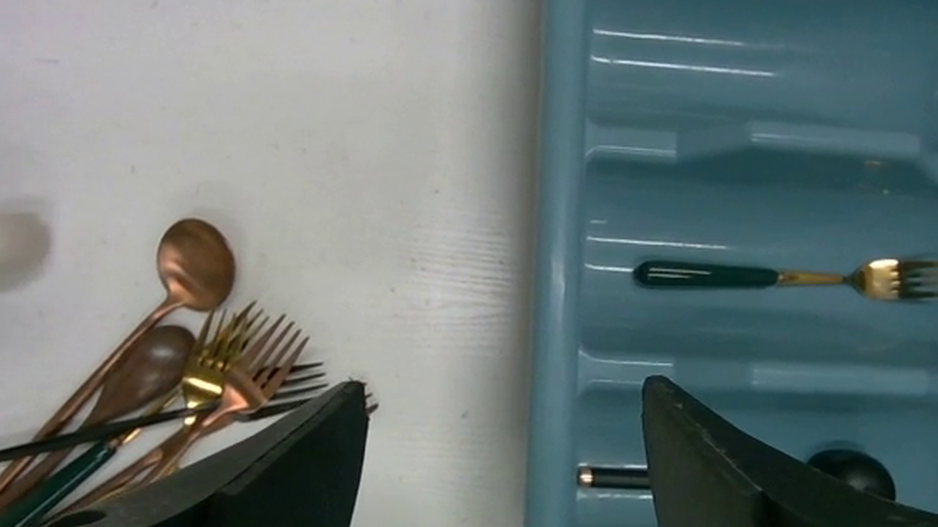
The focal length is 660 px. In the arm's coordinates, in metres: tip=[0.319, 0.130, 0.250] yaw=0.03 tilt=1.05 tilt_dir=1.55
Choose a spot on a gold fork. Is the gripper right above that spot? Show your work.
Gold fork: at (889, 280)
Where the gripper would land: (487, 413)
Gap right in the image ≈ 0.239 m
Gap up in the image ≈ 0.075 m
Image right, in the arm's axes = (cos(yaw), sin(yaw)) = (cos(0.03), sin(0.03)) = (1.000, 0.030)
Image up, in the arm's axes = (-sin(yaw), cos(yaw)) = (-0.030, 1.000)
Move = gap right × image right + gap up × image up = 0.239 × (1.000, 0.030) + 0.075 × (-0.030, 1.000) = (0.237, 0.082) m
Goal = tip + move = (0.319, 0.130) + (0.237, 0.082) = (0.556, 0.212) m
Distance to move = √(0.237² + 0.082²) = 0.251 m
Lined up (within 0.02 m)? 0.251 ≥ 0.02, so no
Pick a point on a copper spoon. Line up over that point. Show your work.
Copper spoon: at (195, 258)
Where the gripper would land: (487, 413)
Gap right in the image ≈ -0.156 m
Gap up in the image ≈ 0.083 m
Image right, in the arm's axes = (cos(yaw), sin(yaw)) = (cos(0.03), sin(0.03)) = (1.000, 0.030)
Image up, in the arm's axes = (-sin(yaw), cos(yaw)) = (-0.030, 1.000)
Move = gap right × image right + gap up × image up = -0.156 × (1.000, 0.030) + 0.083 × (-0.030, 1.000) = (-0.158, 0.078) m
Goal = tip + move = (0.319, 0.130) + (-0.158, 0.078) = (0.161, 0.208) m
Distance to move = √((-0.158)² + 0.078²) = 0.176 m
Already lined up (within 0.02 m)? 0.176 ≥ 0.02, so no
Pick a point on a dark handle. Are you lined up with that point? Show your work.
Dark handle: at (658, 271)
Where the gripper would land: (487, 413)
Gap right in the image ≈ 0.097 m
Gap up in the image ≈ 0.078 m
Image right, in the arm's axes = (cos(yaw), sin(yaw)) = (cos(0.03), sin(0.03)) = (1.000, 0.030)
Image up, in the arm's axes = (-sin(yaw), cos(yaw)) = (-0.030, 1.000)
Move = gap right × image right + gap up × image up = 0.097 × (1.000, 0.030) + 0.078 × (-0.030, 1.000) = (0.095, 0.081) m
Goal = tip + move = (0.319, 0.130) + (0.095, 0.081) = (0.414, 0.211) m
Distance to move = √(0.095² + 0.081²) = 0.125 m
Lined up (within 0.02 m)? 0.125 ≥ 0.02, so no
